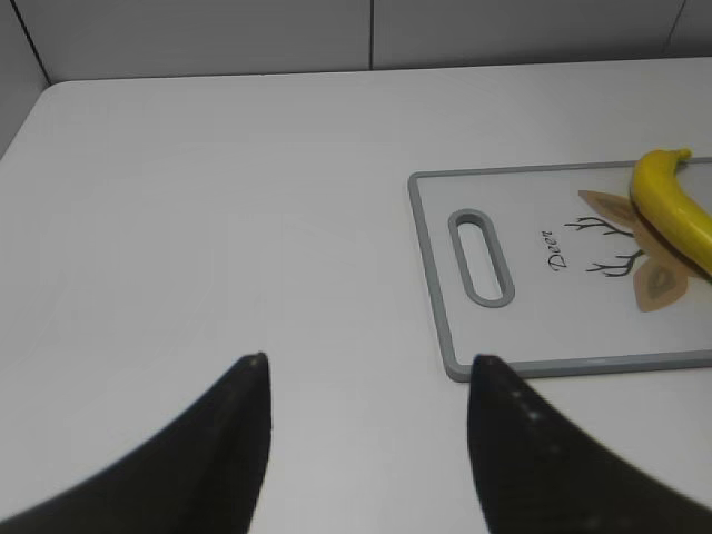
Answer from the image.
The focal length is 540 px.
| side offset from the jaws to the banana | Right 258 mm. |
| the banana forward offset from the gripper tips along the gripper's pointing direction | 338 mm. |
